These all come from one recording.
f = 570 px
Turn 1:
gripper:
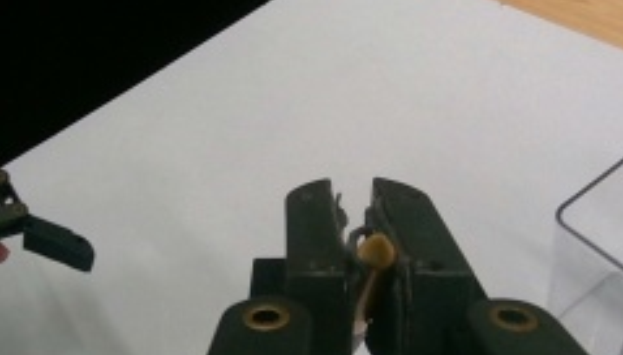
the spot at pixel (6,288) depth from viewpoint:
41.2 cm
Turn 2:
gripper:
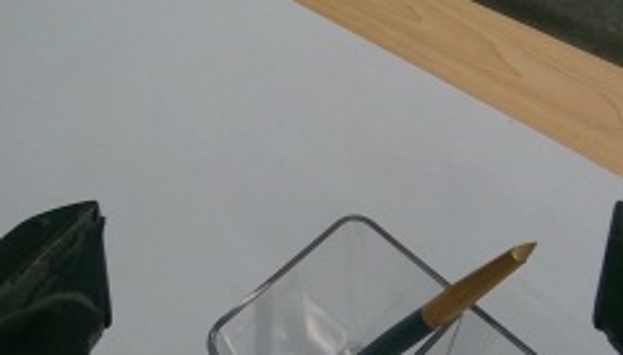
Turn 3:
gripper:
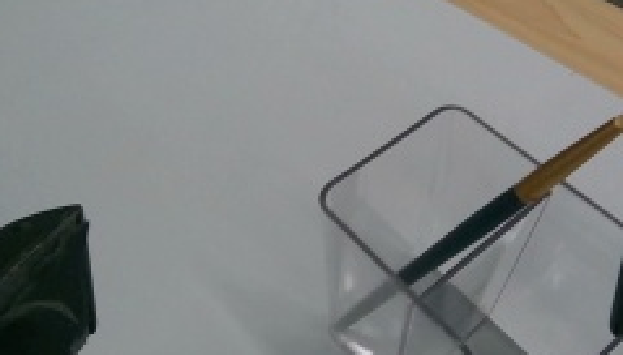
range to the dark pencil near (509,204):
17.4 cm
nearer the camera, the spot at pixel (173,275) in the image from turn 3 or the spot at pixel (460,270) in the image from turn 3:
the spot at pixel (460,270) in the image from turn 3
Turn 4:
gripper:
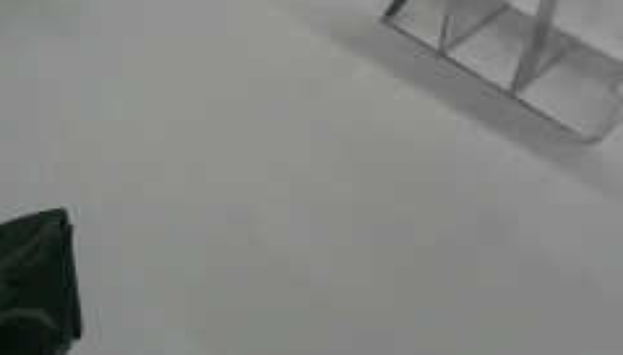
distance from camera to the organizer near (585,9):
21.5 cm
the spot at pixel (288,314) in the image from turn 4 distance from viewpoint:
20.5 cm
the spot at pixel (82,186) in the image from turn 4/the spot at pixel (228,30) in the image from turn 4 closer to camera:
the spot at pixel (82,186) in the image from turn 4
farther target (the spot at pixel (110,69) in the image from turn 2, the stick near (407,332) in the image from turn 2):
the spot at pixel (110,69) in the image from turn 2
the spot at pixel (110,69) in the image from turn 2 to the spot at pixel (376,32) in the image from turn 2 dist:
18.6 cm
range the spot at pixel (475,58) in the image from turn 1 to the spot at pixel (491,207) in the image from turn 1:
14.8 cm
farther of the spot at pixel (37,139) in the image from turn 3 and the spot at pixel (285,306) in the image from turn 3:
the spot at pixel (37,139) in the image from turn 3
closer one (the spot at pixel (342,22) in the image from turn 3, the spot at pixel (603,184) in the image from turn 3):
the spot at pixel (603,184) in the image from turn 3
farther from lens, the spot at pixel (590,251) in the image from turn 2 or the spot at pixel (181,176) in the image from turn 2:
the spot at pixel (181,176) in the image from turn 2
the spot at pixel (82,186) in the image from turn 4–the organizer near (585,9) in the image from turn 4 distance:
21.4 cm
